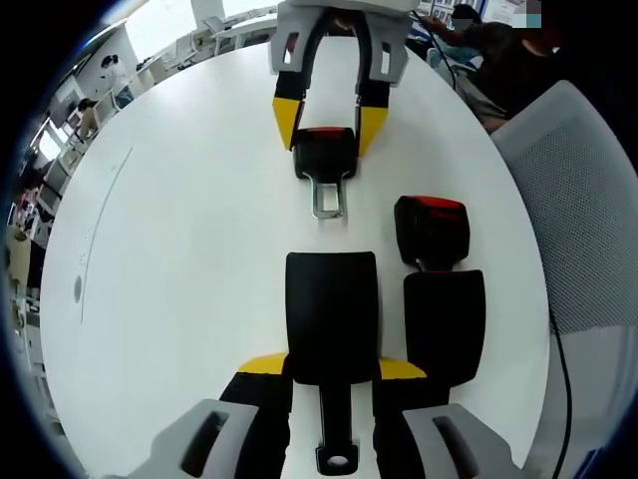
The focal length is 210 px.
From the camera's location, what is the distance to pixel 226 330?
0.433 ft

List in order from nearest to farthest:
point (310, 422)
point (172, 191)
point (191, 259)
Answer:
point (310, 422) < point (191, 259) < point (172, 191)

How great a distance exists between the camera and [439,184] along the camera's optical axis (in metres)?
0.169

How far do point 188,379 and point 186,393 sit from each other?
15 millimetres

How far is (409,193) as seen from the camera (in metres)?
0.165

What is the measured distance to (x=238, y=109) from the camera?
205 millimetres

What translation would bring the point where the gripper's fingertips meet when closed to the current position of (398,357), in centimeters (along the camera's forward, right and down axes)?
(1.2, 4.5, 1.2)

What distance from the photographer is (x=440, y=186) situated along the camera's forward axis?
16.9 cm

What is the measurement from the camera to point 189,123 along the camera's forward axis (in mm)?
204

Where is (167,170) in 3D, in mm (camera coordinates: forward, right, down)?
(178, -184, -98)

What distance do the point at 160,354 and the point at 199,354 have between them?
46 mm

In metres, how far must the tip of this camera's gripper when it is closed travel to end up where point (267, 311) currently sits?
0.053

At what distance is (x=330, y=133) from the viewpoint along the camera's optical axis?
15.6 cm

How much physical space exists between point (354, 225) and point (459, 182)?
122 mm

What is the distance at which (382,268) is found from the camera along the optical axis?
146 mm

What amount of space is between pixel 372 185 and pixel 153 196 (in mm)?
230

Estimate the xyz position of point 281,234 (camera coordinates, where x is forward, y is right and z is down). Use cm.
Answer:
(15.3, -3.4, -1.6)

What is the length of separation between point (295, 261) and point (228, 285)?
2.51 inches

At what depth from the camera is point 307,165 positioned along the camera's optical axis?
0.508 ft

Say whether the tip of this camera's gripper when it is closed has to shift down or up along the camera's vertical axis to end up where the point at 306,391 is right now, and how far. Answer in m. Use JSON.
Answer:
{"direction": "down", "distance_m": 0.033}

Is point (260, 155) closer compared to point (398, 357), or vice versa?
point (398, 357)

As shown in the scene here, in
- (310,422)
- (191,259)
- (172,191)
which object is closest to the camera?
(310,422)

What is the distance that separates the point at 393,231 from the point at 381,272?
0.113 ft

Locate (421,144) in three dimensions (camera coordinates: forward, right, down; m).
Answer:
(0.185, 0.098, -0.116)

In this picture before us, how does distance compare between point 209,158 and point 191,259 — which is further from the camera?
point 209,158

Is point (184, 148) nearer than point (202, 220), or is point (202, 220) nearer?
point (202, 220)

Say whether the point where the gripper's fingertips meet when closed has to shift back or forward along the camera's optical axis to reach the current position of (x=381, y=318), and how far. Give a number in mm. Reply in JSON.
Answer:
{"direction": "forward", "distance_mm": 20}
